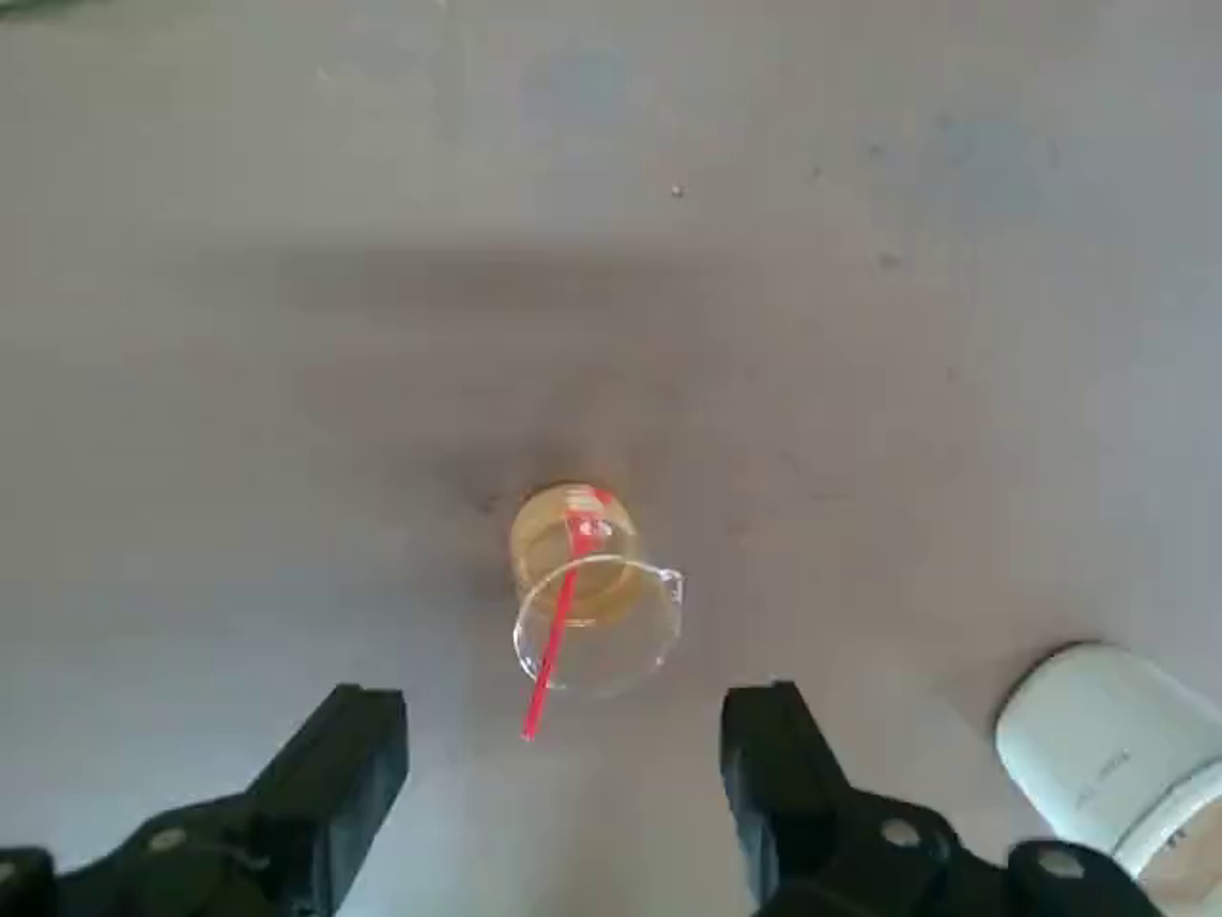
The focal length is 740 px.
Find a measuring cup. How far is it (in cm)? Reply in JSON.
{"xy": [575, 543], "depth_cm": 34.9}
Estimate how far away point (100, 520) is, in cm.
37.7
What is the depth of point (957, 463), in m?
0.455
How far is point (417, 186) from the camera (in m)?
0.344
